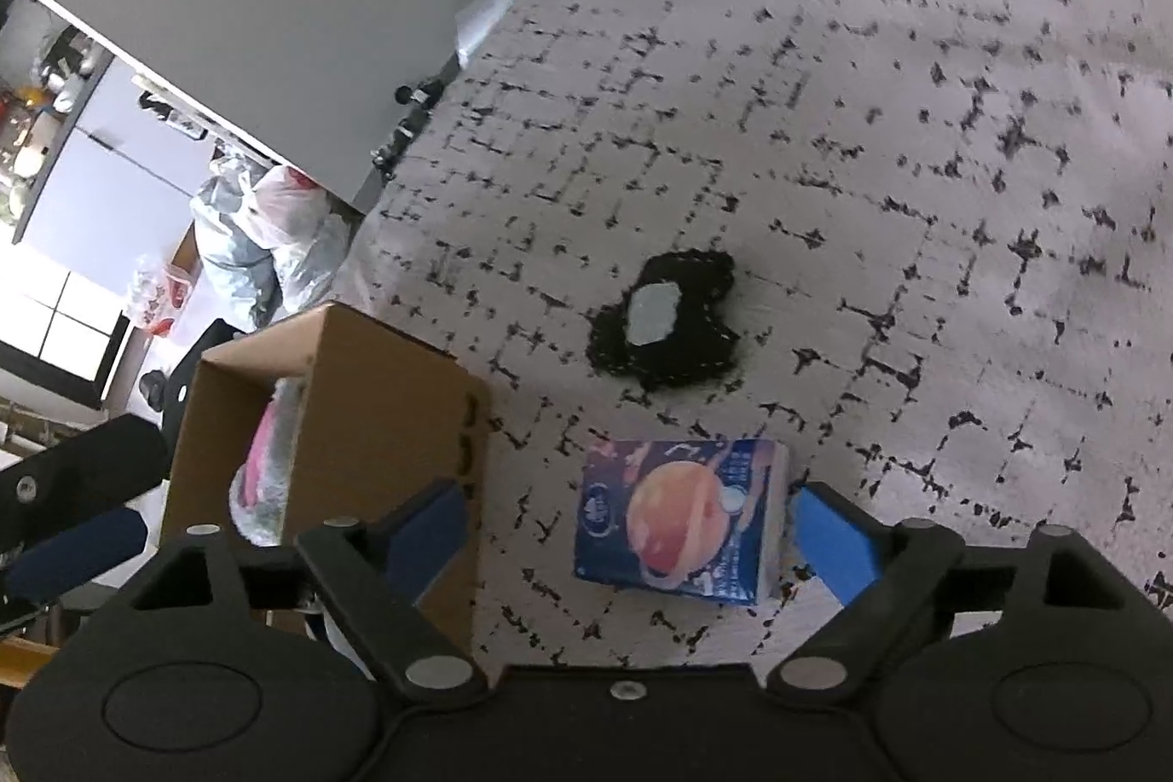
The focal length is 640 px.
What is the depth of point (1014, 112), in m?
0.186
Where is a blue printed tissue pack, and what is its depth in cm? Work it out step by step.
Pixel: (669, 514)
Edge pixels: (672, 593), (689, 441)
Apparent size = sqrt((689 - 672)^2 + (593 - 441)^2) = 153 px
Real size ≈ 4.6 cm
Depth = focal length * real size / apparent size = 640 * 4.6 / 153 = 19.2 cm
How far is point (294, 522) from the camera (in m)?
0.180
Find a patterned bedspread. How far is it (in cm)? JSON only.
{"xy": [967, 79], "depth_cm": 19.9}
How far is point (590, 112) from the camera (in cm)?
31.1
